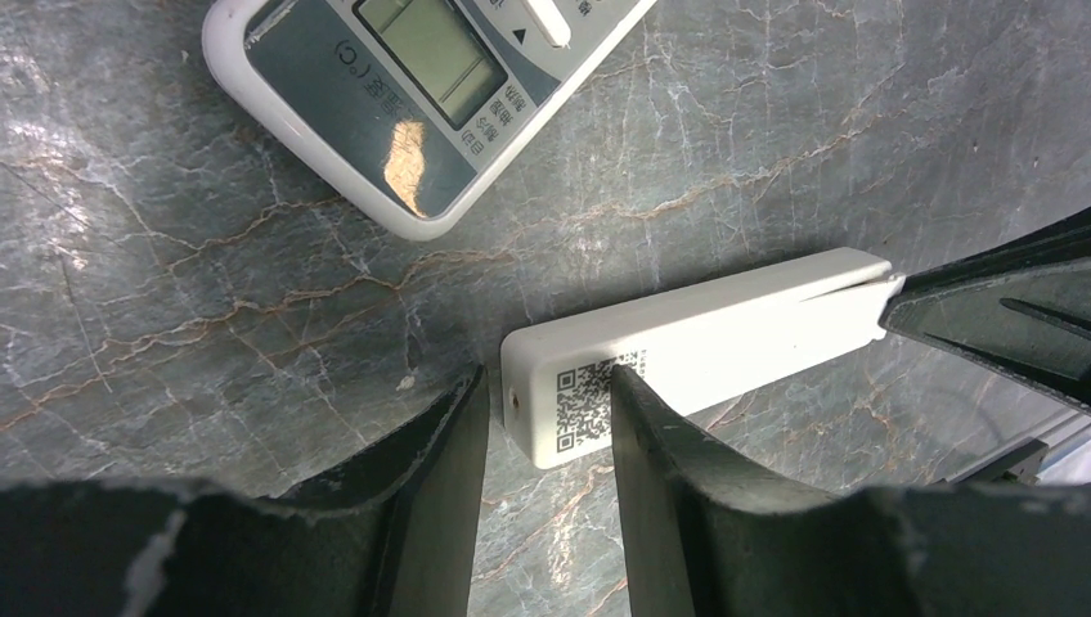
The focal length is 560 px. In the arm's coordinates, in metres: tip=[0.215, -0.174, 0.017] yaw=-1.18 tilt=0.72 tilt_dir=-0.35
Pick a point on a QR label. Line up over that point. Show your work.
QR label: at (586, 405)
Spot straight below the gripper: (547, 379)
Error right in the image ≈ 0.007 m
Error up in the image ≈ -0.006 m
Image right, in the arm's axes = (cos(yaw), sin(yaw)) = (cos(-1.18), sin(-1.18)) = (0.381, -0.925)
Image up, in the arm's axes = (-sin(yaw), cos(yaw)) = (0.925, 0.381)
Move = error right * image right + error up * image up = 0.007 * (0.381, -0.925) + (-0.006) * (0.925, 0.381) = (-0.003, -0.009) m
New position = tip + move = (0.215, -0.174) + (-0.003, -0.009) = (0.212, -0.183) m
Length of the move = sqrt((-0.003)^2 + (-0.009)^2) = 0.009 m
Lined up to begin with (within 0.02 m)? 0.009 < 0.02, so yes
